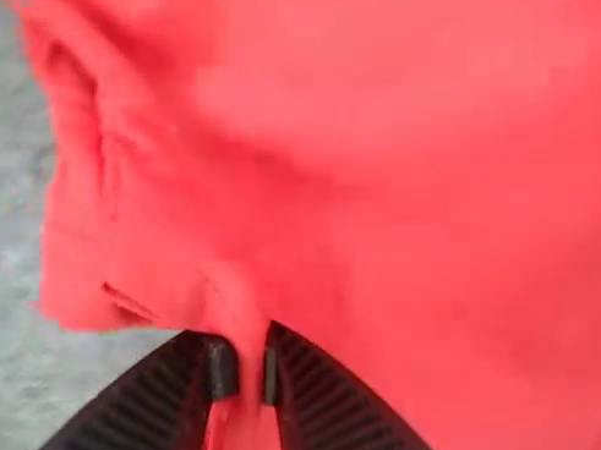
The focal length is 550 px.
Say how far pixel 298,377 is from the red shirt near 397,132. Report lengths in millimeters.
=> ~61 millimeters
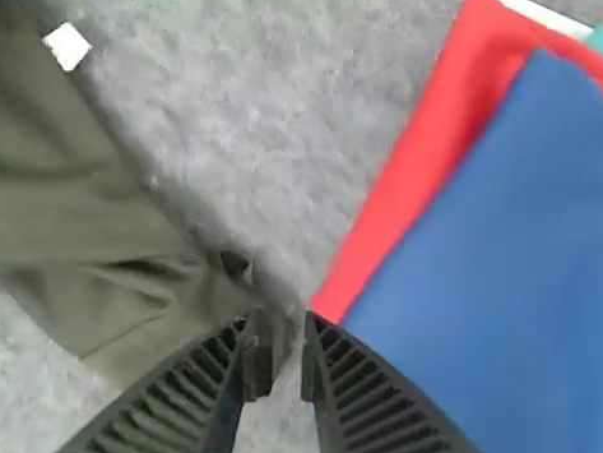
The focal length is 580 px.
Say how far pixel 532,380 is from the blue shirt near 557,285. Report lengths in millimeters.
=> ~34 millimeters
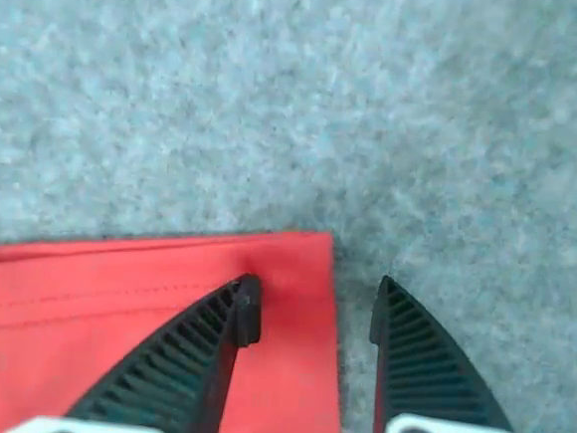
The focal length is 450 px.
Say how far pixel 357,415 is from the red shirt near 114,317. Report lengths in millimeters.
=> ~81 millimeters
